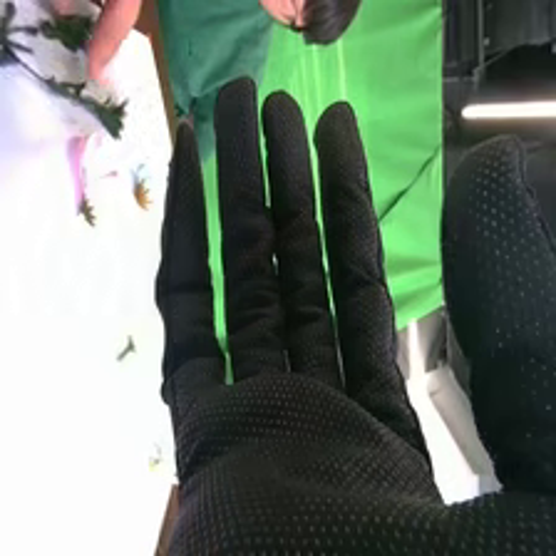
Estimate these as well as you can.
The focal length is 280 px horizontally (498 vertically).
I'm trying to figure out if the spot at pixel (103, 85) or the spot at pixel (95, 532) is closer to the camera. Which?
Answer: spot at pixel (95, 532)
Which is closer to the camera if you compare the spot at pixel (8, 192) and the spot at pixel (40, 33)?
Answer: spot at pixel (8, 192)
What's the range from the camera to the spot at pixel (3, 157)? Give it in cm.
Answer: 18.0
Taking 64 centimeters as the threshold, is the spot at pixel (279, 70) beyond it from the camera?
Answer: Yes.
